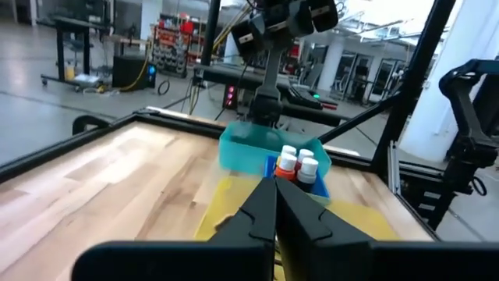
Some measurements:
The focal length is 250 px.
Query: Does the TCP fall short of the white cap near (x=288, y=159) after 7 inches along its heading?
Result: Yes.
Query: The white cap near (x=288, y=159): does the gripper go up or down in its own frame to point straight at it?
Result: down
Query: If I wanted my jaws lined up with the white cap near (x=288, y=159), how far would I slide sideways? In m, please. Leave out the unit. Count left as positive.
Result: -0.052
